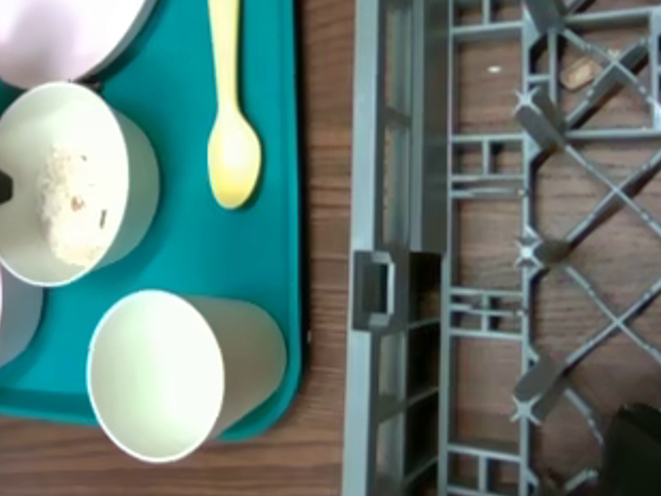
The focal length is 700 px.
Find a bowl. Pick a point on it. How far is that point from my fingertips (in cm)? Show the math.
Where the fingertips would meet: pixel (268, 437), depth ≈ 9.5 cm
Bowl: pixel (73, 155), depth ≈ 43.9 cm
Ahead = object depth - fingertip depth = 43.9 - 9.5 = 34.4 cm
Right of the fingertips ≈ -12.4 cm
Down from the fingertips ≈ -5.2 cm
Total distance = sqrt(ahead^2 + right^2 + down^2) = sqrt(34.4^2 + (-12.4)^2 + (-5.2)^2) = 36.9 cm
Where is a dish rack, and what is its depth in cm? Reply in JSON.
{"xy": [629, 43], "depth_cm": 30.2}
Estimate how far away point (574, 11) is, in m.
0.318
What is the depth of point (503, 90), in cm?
33.5
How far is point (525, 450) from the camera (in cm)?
29.2
